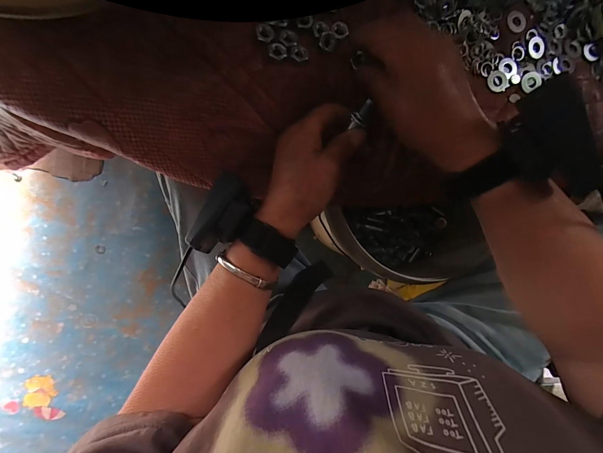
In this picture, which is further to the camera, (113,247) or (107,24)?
(113,247)

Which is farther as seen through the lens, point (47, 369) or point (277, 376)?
point (47, 369)

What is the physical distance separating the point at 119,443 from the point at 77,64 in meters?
0.265

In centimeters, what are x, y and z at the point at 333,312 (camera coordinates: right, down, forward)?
(3.4, 9.1, 30.9)

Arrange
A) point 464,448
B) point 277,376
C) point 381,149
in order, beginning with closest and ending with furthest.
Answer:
point 464,448, point 277,376, point 381,149

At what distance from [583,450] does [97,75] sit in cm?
39.2

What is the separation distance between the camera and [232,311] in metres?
0.238

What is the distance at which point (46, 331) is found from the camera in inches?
26.84

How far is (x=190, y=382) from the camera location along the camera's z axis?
0.221 metres

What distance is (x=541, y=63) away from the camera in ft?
0.991

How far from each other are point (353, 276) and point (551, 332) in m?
0.561

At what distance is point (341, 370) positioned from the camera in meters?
0.195

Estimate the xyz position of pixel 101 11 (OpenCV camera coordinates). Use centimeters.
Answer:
(-15.7, -16.8, 22.7)

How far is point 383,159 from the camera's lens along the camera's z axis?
1.008 ft

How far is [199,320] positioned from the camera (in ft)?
0.768

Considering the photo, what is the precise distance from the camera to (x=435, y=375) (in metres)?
0.198

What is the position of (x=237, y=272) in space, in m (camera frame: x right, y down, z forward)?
(-0.054, 0.038, 0.242)

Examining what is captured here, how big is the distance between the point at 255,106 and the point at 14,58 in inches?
6.80

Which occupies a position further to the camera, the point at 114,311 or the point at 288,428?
the point at 114,311

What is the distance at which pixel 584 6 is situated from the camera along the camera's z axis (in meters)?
0.309

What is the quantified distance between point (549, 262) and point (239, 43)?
301mm

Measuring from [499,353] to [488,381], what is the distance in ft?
0.695

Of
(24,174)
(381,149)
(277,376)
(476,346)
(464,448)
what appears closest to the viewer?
(464,448)
